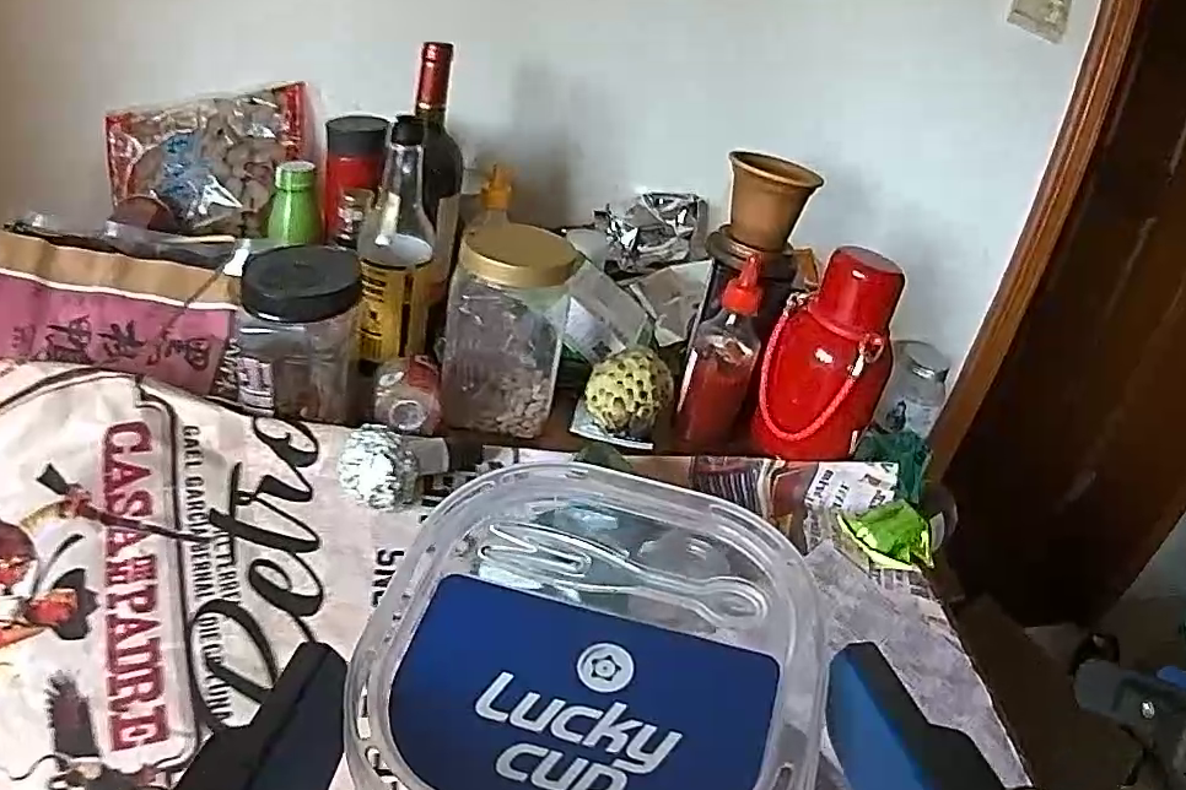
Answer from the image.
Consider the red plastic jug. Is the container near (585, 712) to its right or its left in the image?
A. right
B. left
B.
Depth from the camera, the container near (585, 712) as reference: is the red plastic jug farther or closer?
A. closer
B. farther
B.
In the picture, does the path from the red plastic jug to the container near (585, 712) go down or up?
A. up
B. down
B.
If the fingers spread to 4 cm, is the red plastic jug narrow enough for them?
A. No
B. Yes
A.
